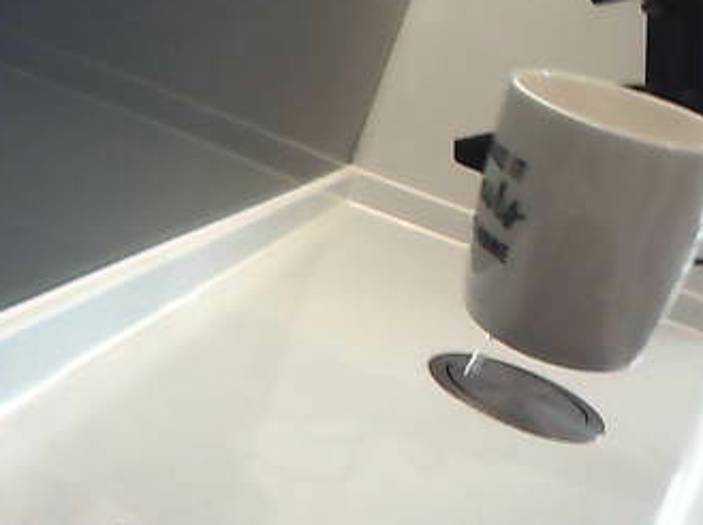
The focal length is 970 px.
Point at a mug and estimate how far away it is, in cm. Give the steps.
Pixel: (603, 176)
Edge pixels: (481, 189), (694, 260)
Size in pixels = sqrt((694 - 481)^2 + (260 - 189)^2) = 225 px
Physical size ≈ 8.3 cm
Depth = focal length * physical size / size in pixels = 970 * 8.3 / 225 = 35.8 cm
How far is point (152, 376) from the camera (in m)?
0.653
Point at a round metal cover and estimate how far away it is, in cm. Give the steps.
Pixel: (507, 391)
Edge pixels: (435, 356), (596, 436)
Size in pixels = sqrt((596 - 435)^2 + (436 - 356)^2) = 180 px
Physical size ≈ 15.9 cm
Depth = focal length * physical size / size in pixels = 970 * 15.9 / 180 = 85.7 cm
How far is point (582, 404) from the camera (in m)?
0.891
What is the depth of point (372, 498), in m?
0.594
